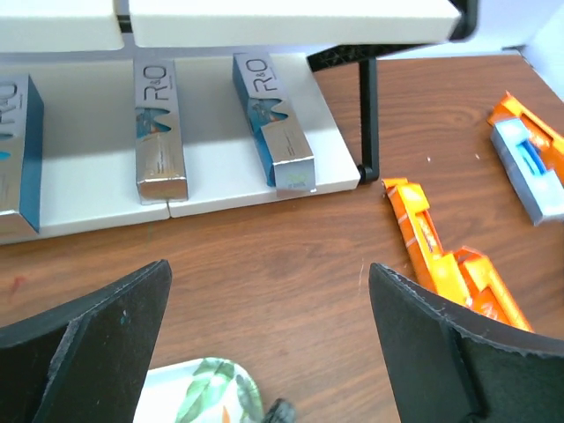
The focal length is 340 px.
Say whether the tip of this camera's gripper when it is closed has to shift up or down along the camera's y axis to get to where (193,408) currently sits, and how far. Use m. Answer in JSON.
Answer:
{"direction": "down", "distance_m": 0.143}

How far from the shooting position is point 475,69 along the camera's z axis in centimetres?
63.9

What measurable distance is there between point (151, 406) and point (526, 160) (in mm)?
551

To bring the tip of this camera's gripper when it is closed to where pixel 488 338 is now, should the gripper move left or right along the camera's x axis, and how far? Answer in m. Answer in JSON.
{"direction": "right", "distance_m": 0.050}

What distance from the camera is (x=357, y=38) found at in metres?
0.240

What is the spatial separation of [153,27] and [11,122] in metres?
0.242

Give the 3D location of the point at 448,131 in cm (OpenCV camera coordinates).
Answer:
(25.4, -13.0, 53.7)

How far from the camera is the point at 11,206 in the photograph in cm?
29.2

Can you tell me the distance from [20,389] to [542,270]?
1.725 ft

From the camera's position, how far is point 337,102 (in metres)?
0.527

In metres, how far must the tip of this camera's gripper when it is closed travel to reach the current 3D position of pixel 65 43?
0.173

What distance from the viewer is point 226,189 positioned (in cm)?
38.4

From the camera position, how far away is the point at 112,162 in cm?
37.8

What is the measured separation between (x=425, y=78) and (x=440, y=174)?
0.698 feet

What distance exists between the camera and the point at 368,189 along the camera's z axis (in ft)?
1.483

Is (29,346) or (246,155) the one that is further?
(246,155)

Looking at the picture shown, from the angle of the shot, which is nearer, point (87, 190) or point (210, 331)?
point (210, 331)

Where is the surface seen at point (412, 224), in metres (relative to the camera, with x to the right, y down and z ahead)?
(0.145, 0.011, 0.398)

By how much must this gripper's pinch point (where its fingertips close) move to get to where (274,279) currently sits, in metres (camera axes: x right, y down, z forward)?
(-0.006, 0.046, 0.221)

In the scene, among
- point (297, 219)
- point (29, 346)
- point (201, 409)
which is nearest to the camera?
point (29, 346)

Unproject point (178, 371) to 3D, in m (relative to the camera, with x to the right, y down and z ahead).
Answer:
(-0.096, 0.137, 0.298)

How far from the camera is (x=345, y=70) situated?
0.572 metres

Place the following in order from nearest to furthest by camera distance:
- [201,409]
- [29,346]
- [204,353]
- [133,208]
[29,346] < [201,409] < [204,353] < [133,208]

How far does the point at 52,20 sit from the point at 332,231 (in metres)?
0.316

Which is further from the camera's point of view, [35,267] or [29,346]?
[35,267]

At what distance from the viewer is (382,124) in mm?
518

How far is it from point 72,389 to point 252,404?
0.819 ft
